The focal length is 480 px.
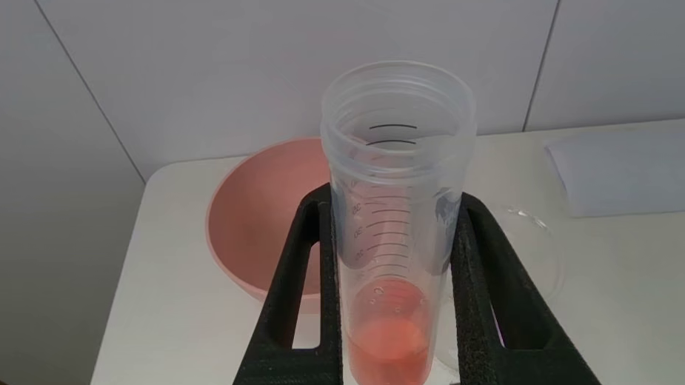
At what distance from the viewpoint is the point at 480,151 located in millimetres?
474

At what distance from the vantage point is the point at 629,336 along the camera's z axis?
34.2 cm

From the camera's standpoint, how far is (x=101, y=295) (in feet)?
2.153

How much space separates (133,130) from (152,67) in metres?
0.076

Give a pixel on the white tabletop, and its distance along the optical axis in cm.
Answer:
(643,311), 35.4 cm

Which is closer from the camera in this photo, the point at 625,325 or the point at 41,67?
the point at 625,325

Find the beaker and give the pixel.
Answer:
(531,252)

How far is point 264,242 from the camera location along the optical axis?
401 mm

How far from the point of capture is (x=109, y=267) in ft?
2.008

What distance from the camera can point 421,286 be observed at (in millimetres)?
117

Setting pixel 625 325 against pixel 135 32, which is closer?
pixel 625 325

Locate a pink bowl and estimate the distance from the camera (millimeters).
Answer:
[257, 223], 400 millimeters

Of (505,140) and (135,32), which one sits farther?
(505,140)

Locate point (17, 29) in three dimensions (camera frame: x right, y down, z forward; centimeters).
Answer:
(-24.9, -12.4, 37.3)

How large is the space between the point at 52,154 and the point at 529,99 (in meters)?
0.466

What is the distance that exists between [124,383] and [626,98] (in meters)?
0.514

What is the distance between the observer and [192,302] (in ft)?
1.297

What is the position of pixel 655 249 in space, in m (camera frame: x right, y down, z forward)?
(0.259, 0.047, 0.386)

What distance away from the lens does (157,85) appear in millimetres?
425

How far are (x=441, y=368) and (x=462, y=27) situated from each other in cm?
27.3
